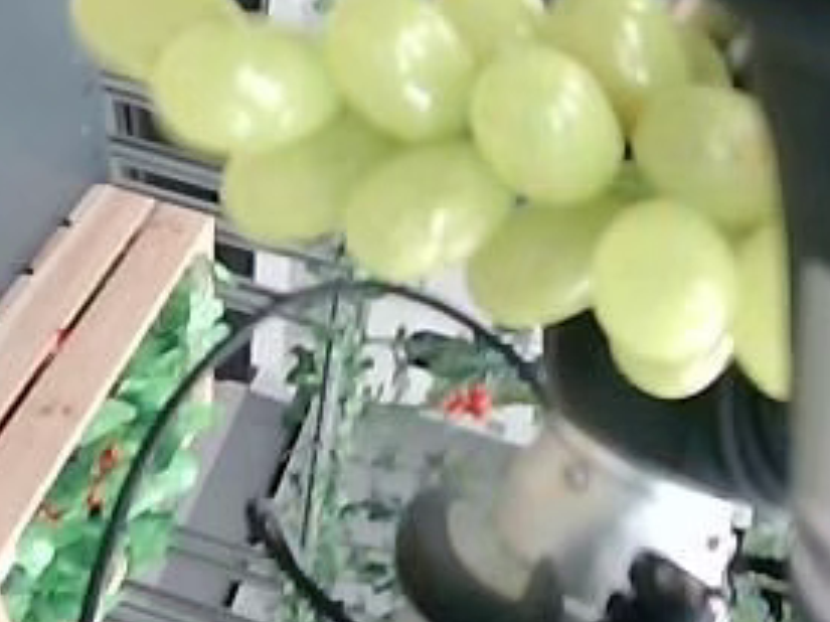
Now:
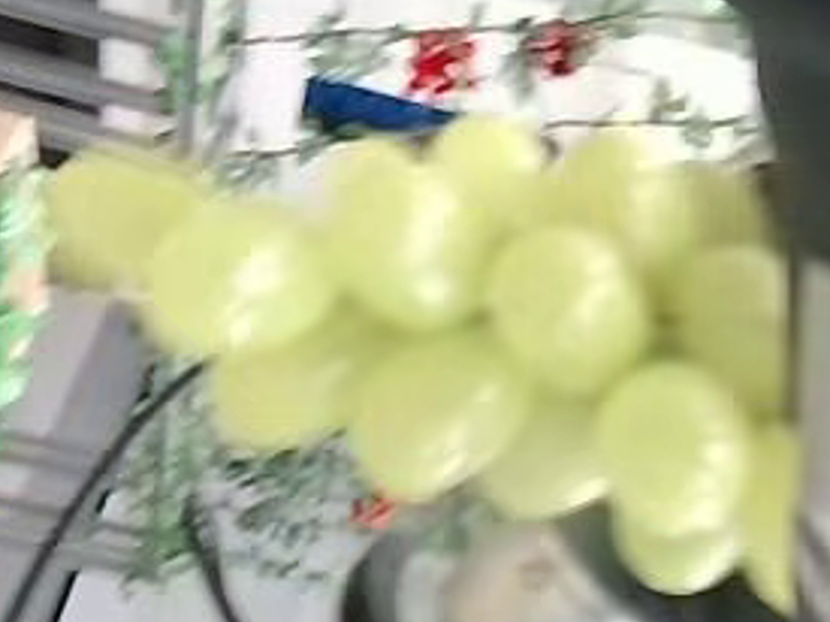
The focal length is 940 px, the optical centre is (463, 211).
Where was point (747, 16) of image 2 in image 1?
on the gripper
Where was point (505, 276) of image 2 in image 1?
moved
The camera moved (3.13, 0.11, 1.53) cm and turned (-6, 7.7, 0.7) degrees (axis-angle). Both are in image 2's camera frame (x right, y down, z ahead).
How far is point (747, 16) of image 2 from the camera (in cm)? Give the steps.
In image 1: it moves with the camera, so can't triangulate
Depth ≈ 6.5 cm
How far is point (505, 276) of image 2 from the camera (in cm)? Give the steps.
In image 1: it moved, so can't triangulate
Depth ≈ 10.7 cm
